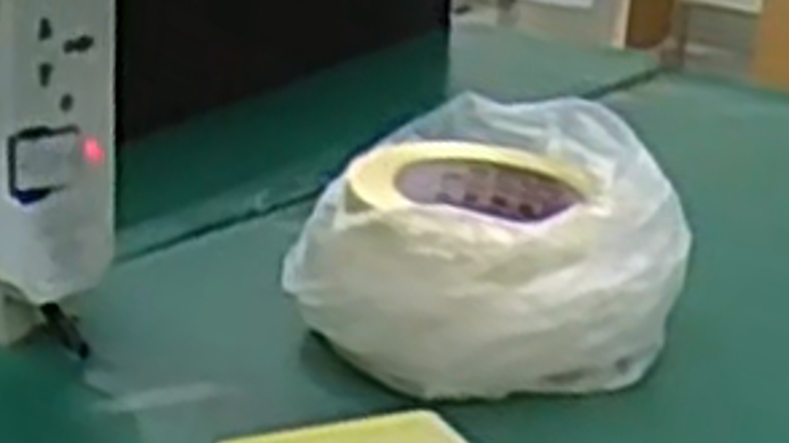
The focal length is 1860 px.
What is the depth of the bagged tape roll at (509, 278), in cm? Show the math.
Edges: (284, 258), (691, 255)
True size ≈ 18.1 cm
Size in the image = √((691 - 284)² + (258 - 255)²) = 407 px
Distance = focal length · true size / size in the image = 1860 · 18.1 / 407 = 82.7 cm
